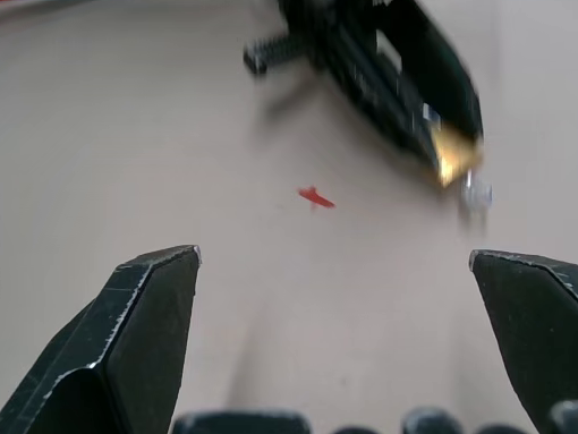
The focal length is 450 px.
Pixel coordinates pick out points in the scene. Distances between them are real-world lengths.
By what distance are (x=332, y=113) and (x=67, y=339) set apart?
0.585 ft

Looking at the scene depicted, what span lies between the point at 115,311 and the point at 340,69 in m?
0.156

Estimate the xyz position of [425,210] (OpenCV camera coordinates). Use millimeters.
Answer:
(57, -3, 185)

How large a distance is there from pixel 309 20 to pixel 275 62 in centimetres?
2.3

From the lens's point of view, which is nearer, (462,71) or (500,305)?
(500,305)

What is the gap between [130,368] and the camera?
0.210 ft

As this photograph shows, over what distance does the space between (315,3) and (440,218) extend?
0.338 feet

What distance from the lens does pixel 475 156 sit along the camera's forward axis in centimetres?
19.3

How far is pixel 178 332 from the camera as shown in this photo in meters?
0.086

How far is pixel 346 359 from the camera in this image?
0.149 m

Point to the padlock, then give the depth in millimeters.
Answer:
[452, 159], 181 millimeters

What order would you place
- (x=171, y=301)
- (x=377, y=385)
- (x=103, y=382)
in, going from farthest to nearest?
1. (x=377, y=385)
2. (x=171, y=301)
3. (x=103, y=382)

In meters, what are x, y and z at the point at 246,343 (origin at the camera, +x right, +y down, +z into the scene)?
(-0.014, 0.043, 0.152)

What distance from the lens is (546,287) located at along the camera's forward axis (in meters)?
0.073

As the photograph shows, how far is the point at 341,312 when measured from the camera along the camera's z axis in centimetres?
15.9

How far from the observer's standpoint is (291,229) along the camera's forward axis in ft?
0.591

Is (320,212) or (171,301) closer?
(171,301)

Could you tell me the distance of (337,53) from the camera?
7.50 inches
